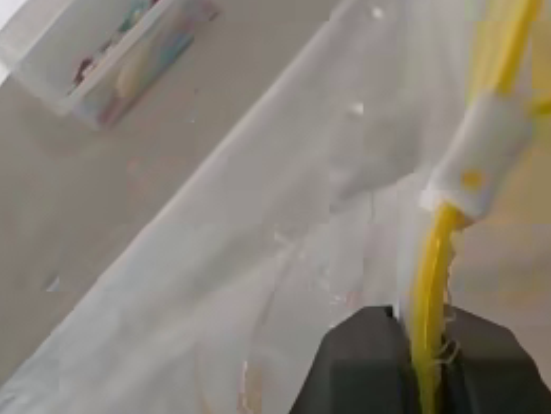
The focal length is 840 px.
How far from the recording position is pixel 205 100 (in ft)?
1.180

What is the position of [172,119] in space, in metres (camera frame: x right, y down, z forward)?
(-0.045, -0.038, 0.373)

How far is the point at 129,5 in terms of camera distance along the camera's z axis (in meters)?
0.486

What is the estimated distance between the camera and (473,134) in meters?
0.087

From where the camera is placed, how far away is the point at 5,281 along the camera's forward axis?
37.8cm

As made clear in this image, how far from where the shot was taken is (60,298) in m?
0.327

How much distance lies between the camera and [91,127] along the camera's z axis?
16.88 inches

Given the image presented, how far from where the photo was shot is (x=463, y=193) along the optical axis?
0.281 feet

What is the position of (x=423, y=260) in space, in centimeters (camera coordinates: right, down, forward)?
(1.5, 0.5, 8.3)

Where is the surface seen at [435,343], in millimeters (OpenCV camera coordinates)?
(16, 13, 79)

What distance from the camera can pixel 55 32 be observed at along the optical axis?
487 mm

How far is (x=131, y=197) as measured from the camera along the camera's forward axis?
346mm
